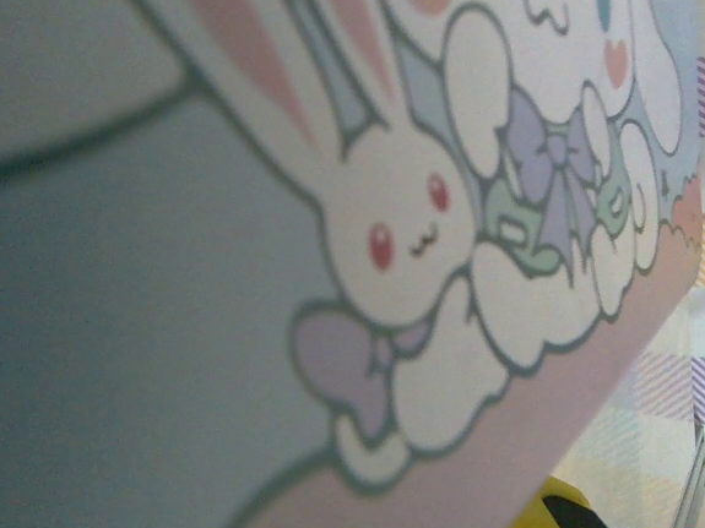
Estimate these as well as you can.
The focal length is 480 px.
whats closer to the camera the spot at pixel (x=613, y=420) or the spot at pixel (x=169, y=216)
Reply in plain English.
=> From the camera's viewpoint, the closer of the spot at pixel (x=613, y=420) and the spot at pixel (x=169, y=216) is the spot at pixel (x=169, y=216).
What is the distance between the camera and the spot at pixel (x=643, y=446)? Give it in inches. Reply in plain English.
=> In this image, the depth of the spot at pixel (x=643, y=446) is roughly 14.3 inches.
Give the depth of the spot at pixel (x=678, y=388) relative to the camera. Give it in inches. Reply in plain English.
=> The spot at pixel (x=678, y=388) has a depth from the camera of 18.7 inches.
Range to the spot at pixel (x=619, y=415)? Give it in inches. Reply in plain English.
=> The estimated depth of the spot at pixel (x=619, y=415) from the camera is 12.5 inches.
